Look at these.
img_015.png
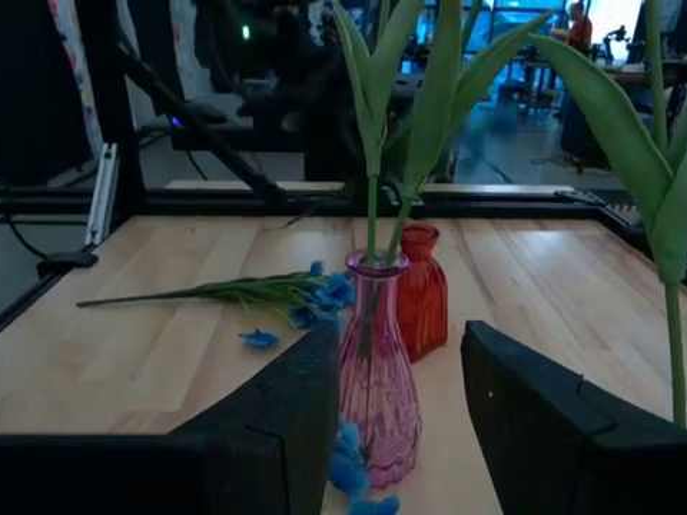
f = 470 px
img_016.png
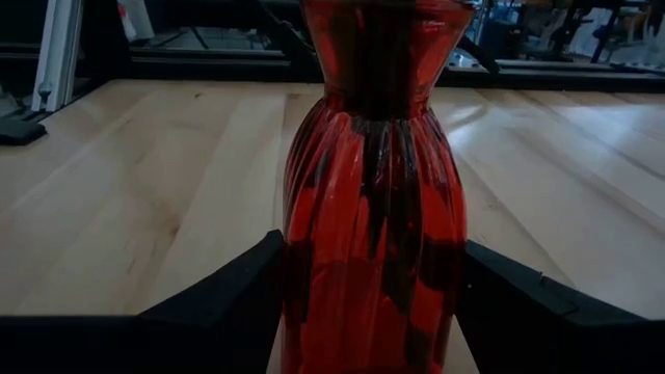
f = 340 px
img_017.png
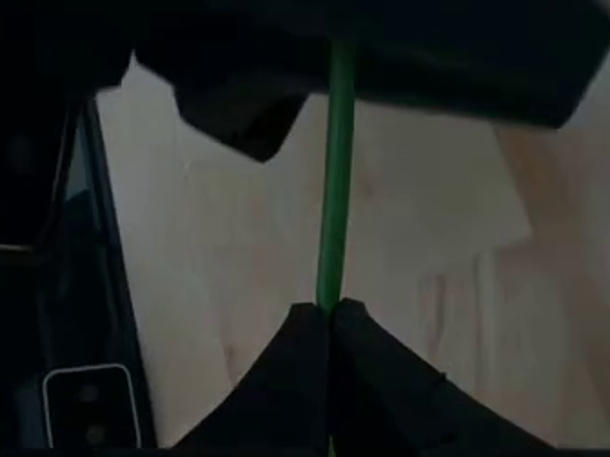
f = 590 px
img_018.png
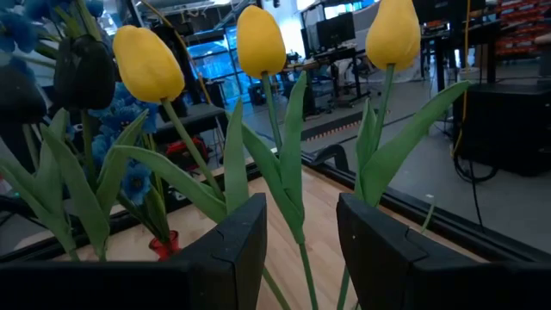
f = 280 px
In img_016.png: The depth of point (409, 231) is 83mm.
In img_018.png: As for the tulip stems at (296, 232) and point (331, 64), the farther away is point (331, 64).
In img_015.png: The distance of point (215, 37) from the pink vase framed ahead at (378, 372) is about 361mm.
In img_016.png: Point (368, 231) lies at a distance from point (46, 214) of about 173mm.
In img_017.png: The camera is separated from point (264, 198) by 247mm.
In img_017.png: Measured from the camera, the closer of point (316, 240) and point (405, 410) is point (405, 410).
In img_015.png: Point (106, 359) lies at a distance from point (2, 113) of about 3244mm.
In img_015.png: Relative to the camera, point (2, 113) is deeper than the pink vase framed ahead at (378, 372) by 2602mm.
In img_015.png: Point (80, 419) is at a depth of 337mm.
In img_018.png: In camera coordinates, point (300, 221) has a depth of 186mm.
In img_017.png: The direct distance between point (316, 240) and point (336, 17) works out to 153mm.
